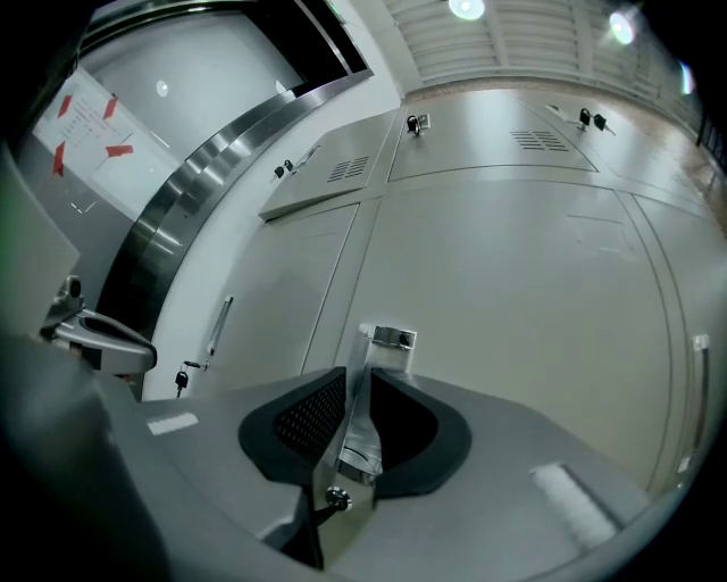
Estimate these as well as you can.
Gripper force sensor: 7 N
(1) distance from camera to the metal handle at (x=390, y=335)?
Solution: Looks like 4.3in.
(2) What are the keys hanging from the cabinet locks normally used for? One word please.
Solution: Unlocking
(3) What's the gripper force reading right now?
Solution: It reads 7 N.
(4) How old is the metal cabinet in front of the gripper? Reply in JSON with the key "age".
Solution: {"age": "can't tell from the photo"}
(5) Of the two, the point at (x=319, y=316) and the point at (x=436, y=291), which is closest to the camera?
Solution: The point at (x=436, y=291) is closer to the camera.
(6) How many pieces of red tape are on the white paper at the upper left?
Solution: There are four pieces of red tape on the paper.
